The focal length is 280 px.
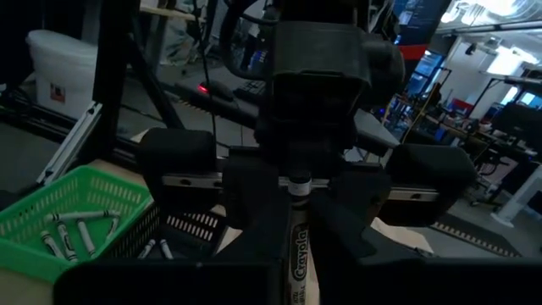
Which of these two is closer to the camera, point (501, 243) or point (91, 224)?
point (91, 224)

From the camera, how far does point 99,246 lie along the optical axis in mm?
355

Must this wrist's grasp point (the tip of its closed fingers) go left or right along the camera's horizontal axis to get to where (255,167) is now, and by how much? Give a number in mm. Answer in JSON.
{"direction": "left", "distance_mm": 20}

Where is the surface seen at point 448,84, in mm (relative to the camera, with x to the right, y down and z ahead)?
(2856, -1143, 4458)

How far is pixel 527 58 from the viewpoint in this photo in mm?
4114

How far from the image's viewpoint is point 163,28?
123.26 inches

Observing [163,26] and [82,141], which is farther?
[163,26]

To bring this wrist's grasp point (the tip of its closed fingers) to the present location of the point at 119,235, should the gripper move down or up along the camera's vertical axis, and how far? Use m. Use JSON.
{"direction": "down", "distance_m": 0.076}

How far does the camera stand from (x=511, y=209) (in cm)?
349.2

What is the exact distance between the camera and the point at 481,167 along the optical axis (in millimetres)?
3759

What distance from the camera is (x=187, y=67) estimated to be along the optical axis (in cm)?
401.3

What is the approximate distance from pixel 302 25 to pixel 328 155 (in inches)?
2.82

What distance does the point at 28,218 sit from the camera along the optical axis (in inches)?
12.56

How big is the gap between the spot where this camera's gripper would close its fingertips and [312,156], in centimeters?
5.7

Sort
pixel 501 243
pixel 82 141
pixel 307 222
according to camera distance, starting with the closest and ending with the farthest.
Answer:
1. pixel 307 222
2. pixel 82 141
3. pixel 501 243

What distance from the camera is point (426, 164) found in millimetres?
151

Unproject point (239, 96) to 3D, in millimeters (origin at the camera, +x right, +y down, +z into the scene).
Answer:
(-120, -202, 957)

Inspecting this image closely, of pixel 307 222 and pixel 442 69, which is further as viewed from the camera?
pixel 442 69

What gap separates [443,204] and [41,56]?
2.208 m

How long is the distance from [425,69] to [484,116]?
1193 millimetres

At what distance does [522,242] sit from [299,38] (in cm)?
447.3

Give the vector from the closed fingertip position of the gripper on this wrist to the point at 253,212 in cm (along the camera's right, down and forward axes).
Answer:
(-2.1, 1.1, 3.2)

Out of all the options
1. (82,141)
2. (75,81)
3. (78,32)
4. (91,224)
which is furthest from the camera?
(78,32)

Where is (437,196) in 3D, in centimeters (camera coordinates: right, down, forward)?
(9.8, 2.6, 16.3)

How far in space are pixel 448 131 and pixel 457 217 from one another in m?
1.373

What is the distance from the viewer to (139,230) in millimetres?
357

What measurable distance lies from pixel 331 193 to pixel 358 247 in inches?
3.34
